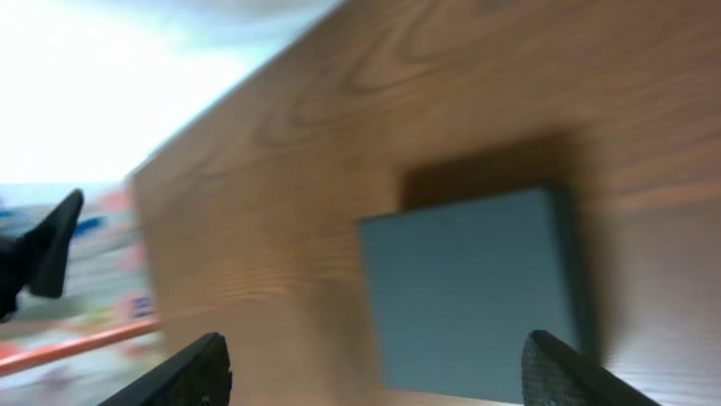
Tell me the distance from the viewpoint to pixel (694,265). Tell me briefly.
329 mm.
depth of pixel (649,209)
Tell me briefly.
Close to 347 mm.
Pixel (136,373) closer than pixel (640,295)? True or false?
False.
